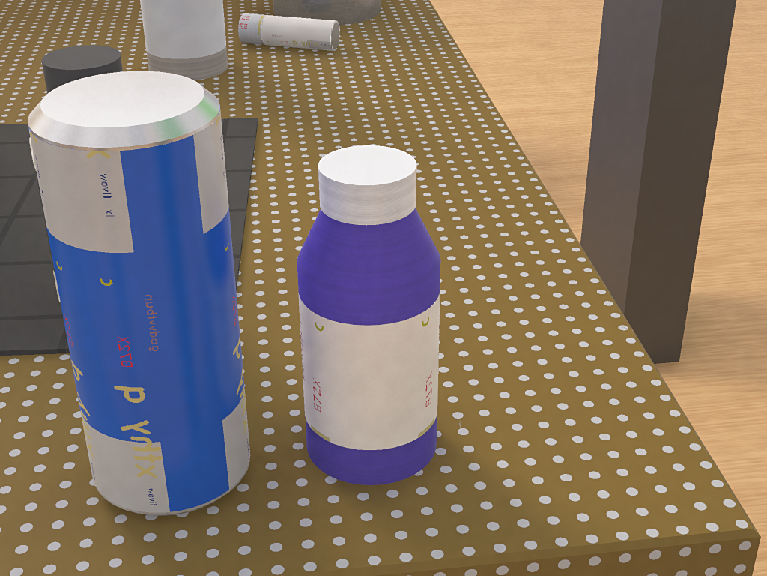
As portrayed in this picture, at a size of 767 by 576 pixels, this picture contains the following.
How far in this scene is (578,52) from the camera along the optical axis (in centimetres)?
323.9

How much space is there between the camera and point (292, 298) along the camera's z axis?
0.468 m

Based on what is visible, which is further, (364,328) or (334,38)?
(334,38)

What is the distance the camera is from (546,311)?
1.502ft

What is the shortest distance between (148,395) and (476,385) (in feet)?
0.457

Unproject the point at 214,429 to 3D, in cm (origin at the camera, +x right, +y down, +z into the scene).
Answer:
(-5.3, 4.4, 33.7)

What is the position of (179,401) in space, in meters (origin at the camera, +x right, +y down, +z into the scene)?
(-0.061, 0.034, 0.325)

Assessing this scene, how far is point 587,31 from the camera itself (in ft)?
11.222

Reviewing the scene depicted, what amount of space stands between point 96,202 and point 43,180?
0.77 inches

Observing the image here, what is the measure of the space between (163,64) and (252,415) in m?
0.380

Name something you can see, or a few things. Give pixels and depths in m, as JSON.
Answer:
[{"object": "bottle", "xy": [369, 320], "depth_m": 0.330}]

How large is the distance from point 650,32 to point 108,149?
1380 mm

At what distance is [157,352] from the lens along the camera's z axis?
12.36 inches

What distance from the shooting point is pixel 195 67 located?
70.9 centimetres

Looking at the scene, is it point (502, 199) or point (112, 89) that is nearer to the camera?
point (112, 89)

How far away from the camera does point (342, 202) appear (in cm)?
32.0

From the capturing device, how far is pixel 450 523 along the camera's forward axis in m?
0.346

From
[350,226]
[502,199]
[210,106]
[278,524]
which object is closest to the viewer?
[210,106]
